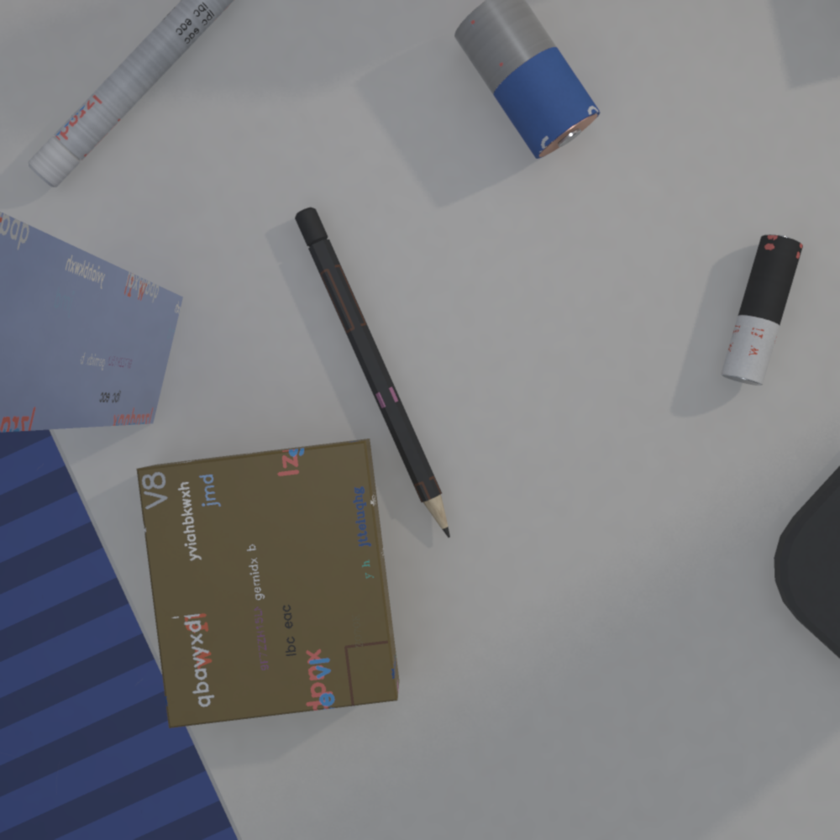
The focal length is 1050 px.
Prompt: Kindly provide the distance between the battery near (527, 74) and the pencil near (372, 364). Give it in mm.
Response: 108

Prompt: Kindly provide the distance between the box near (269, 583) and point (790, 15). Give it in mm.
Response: 265

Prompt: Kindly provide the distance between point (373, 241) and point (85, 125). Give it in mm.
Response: 105

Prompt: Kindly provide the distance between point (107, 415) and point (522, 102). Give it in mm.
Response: 166

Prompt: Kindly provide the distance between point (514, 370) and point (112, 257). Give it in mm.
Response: 146

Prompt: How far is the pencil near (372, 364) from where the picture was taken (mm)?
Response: 360

